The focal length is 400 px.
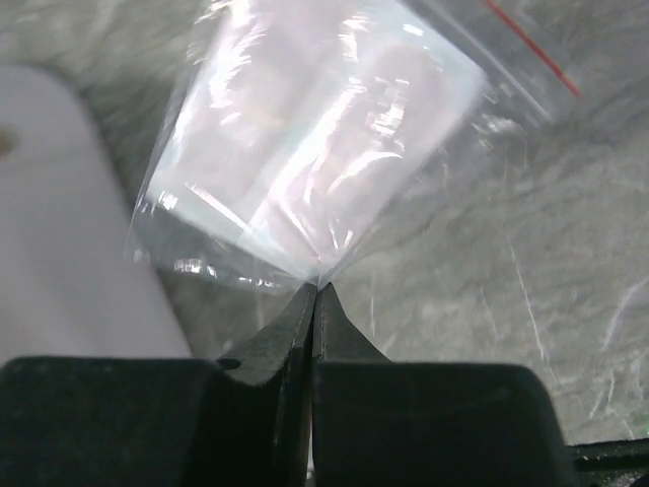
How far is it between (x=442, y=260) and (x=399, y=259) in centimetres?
2.6

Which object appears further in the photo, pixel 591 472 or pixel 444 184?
pixel 591 472

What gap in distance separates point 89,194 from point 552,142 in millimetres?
248

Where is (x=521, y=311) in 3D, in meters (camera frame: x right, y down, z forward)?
(0.115, 0.043, 0.240)

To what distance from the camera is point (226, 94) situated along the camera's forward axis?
0.647ft

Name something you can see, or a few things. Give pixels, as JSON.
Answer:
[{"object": "clear plastic zip bag", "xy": [315, 142]}]

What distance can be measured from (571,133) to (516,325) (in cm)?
11.6

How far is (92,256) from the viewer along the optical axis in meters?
0.216

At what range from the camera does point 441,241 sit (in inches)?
9.10

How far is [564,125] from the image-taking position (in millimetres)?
196

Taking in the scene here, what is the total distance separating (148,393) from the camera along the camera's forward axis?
32mm

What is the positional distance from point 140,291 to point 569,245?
10.01 inches

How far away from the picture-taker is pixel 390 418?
0.100 feet

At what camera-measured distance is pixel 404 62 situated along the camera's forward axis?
0.183 m

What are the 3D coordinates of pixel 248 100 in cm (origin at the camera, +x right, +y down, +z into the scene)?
(-4.1, -6.9, 19.5)

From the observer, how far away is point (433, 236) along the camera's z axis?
231mm

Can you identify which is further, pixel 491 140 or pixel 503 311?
pixel 503 311

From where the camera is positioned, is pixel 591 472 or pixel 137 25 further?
pixel 591 472
